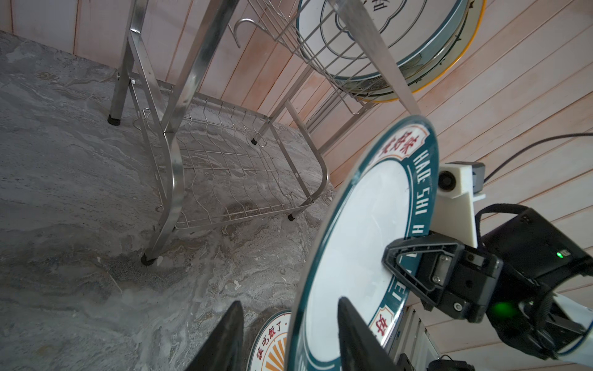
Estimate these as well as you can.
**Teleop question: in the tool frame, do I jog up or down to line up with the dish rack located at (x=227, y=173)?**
down

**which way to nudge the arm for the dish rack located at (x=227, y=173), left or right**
left

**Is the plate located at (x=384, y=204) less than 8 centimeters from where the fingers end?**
no

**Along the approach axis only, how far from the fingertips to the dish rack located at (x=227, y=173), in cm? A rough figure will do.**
35 centimeters

